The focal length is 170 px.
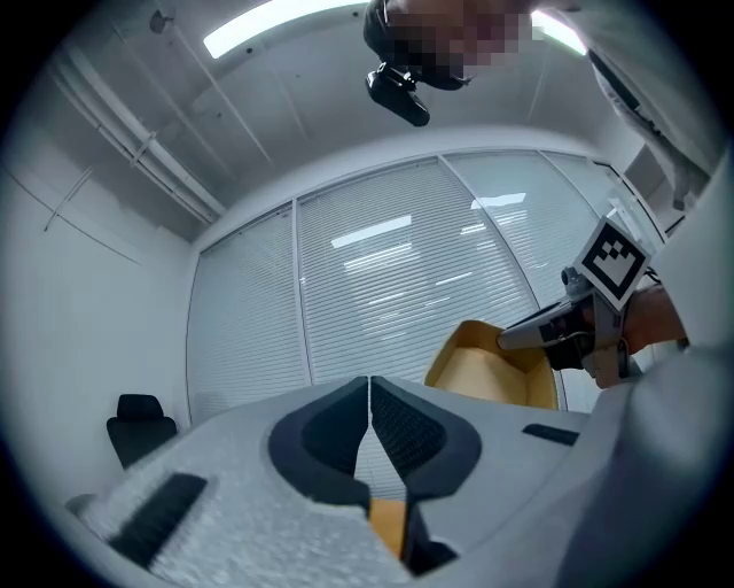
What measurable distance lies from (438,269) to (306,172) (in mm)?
1325

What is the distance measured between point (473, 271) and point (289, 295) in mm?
935

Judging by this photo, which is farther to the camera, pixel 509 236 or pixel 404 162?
pixel 404 162

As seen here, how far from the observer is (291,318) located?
834 millimetres

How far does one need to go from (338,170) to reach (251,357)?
1.404 metres

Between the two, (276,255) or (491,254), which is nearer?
(491,254)

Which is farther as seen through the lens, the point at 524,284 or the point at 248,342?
the point at 248,342

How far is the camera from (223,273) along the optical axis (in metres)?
1.075

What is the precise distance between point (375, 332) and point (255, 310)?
71.3cm

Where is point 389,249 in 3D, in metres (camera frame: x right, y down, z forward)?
(0.106, -0.223, 0.863)

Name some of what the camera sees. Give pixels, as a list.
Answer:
- container (487, 370)

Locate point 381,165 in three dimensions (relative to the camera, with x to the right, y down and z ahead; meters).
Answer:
(0.092, -0.915, 1.075)

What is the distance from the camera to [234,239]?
1.184 meters

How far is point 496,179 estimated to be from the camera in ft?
2.962

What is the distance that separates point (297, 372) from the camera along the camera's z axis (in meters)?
0.736

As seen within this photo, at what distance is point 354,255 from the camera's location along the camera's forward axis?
2.920 ft

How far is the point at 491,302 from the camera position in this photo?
0.680 meters

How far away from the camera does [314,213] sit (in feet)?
3.509
